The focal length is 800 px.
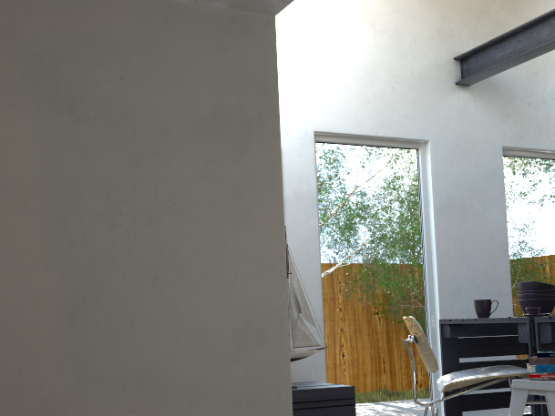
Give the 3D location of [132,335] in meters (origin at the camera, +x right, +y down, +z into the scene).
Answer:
(-0.56, 0.49, 3.02)

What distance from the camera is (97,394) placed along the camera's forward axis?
2.93 m

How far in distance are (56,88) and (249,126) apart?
806 mm

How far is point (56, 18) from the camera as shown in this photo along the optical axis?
10.1ft

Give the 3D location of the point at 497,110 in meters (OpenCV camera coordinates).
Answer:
(1.72, -0.76, 6.39)

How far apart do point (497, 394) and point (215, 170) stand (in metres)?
2.77

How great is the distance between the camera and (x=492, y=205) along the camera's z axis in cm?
623

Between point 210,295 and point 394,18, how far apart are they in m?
3.56

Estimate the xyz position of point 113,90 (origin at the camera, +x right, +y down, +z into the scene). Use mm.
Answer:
(-640, -459, 3137)

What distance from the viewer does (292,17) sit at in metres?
5.68

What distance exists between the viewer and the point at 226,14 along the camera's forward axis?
11.2 feet

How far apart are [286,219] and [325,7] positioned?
1583 millimetres

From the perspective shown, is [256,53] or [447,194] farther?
[447,194]

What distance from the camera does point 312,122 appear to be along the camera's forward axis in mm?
5624

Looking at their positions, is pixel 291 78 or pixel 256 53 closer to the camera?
pixel 256 53

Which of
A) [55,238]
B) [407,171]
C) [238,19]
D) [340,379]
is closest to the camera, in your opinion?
[55,238]

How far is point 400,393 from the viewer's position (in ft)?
18.8

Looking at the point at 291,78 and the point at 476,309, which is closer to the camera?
the point at 476,309

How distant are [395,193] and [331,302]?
1.00 m

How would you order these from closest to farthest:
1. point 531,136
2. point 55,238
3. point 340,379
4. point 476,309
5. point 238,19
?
point 55,238 < point 238,19 < point 476,309 < point 340,379 < point 531,136

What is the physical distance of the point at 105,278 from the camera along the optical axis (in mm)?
3010

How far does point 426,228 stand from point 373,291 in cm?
67

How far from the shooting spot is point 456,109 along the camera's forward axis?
245 inches
